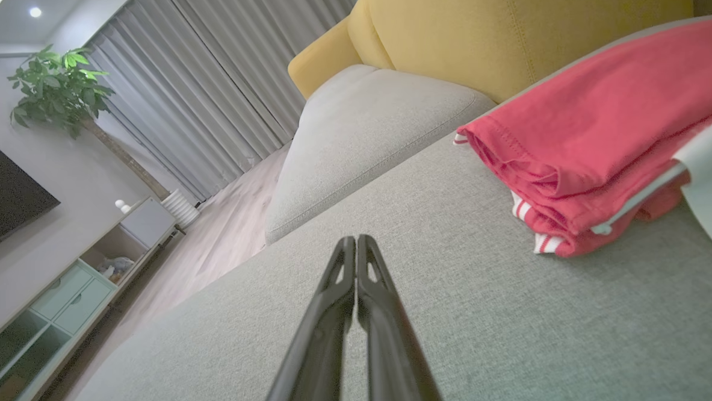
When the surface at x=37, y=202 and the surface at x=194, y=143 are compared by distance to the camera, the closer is the surface at x=37, y=202.
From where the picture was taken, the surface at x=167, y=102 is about 333 centimeters away.
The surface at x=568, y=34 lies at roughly 46 centimeters from the camera.
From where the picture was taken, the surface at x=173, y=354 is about 33 centimeters away.
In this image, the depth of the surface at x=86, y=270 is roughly 186 centimeters.
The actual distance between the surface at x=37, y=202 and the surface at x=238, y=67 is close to 216 centimeters.
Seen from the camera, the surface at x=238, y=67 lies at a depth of 328 centimeters.
